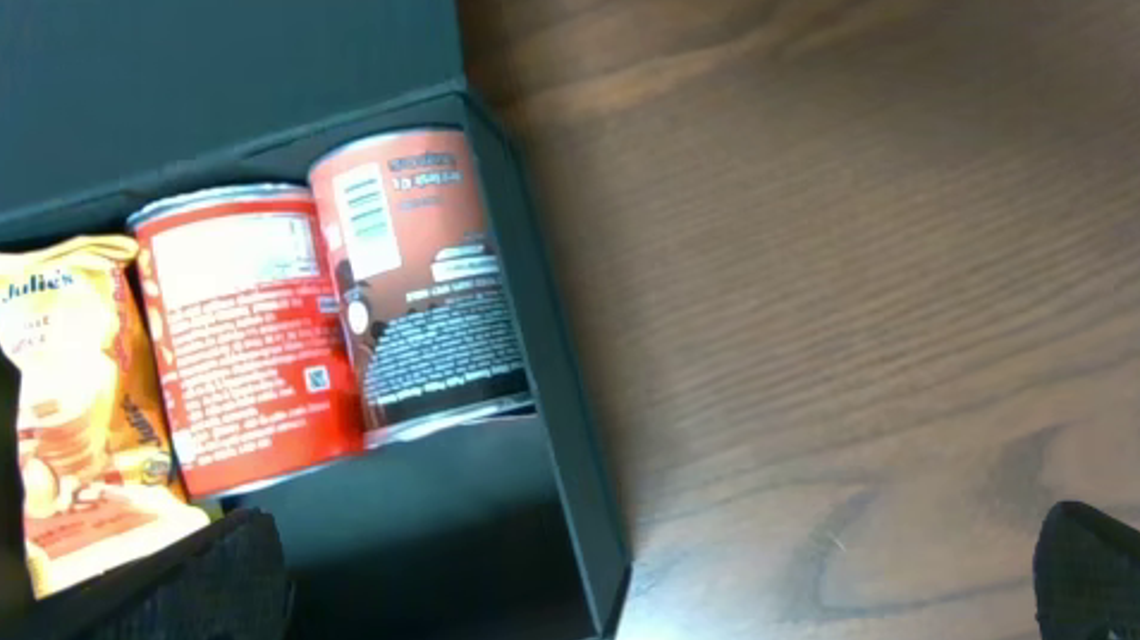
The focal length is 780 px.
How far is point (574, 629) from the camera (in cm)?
24.2
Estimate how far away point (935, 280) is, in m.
0.318
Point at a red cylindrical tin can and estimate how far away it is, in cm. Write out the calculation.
Pixel: (259, 388)
Edge pixels: (217, 190), (278, 477)
Apparent size = sqrt((278 - 217)**2 + (477 - 190)**2) = 293 px
Physical size ~ 9.9 cm
Distance = focal length * physical size / apparent size = 780 * 9.9 / 293 = 26.4 cm
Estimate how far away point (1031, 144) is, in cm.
32.1
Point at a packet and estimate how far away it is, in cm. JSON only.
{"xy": [106, 507], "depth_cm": 24.9}
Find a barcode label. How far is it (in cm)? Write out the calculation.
Pixel: (359, 185)
Edge pixels: (354, 170), (378, 273)
Apparent size = sqrt((378 - 354)**2 + (273 - 170)**2) = 106 px
Physical size ~ 3.6 cm
Distance = focal length * physical size / apparent size = 780 * 3.6 / 106 = 26.5 cm
